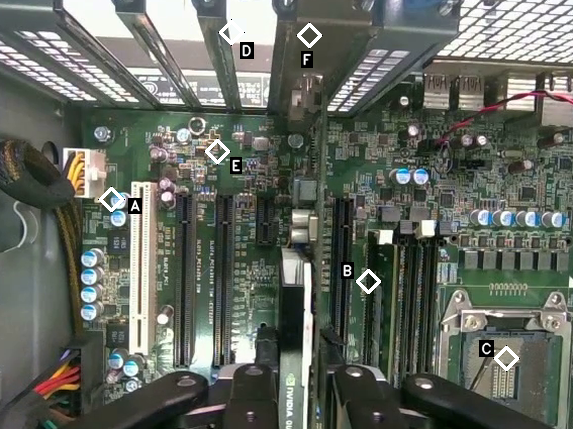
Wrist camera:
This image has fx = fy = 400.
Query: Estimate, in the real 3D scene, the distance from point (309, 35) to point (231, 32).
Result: 22 mm.
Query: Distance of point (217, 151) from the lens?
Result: 208 mm.
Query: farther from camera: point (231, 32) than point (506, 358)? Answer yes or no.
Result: No.
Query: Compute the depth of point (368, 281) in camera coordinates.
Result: 215 mm.
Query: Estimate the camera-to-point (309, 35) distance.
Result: 109 mm.
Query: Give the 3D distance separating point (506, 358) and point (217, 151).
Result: 195 mm.
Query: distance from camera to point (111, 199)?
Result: 199 mm.
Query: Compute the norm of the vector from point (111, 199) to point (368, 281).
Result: 140 mm.
